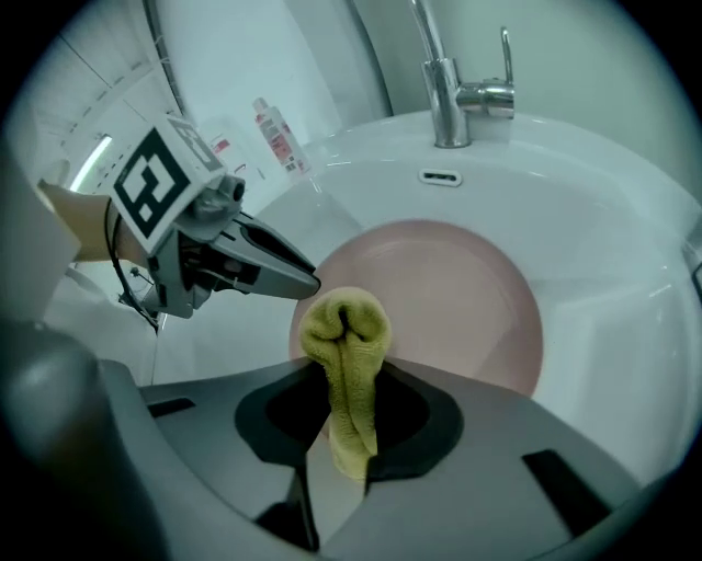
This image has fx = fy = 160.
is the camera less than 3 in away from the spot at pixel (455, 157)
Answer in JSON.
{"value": false}
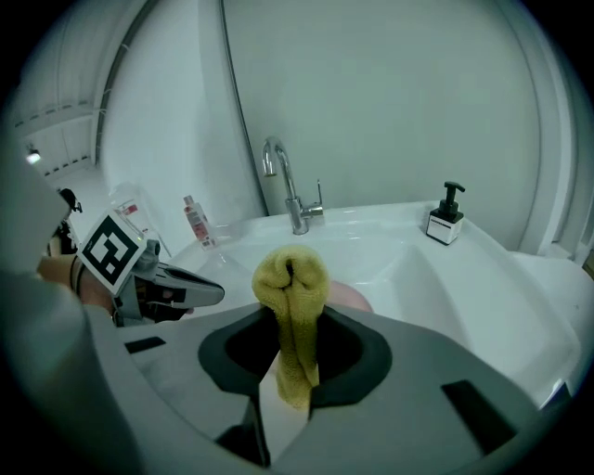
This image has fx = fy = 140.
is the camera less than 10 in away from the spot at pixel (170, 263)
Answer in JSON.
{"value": false}
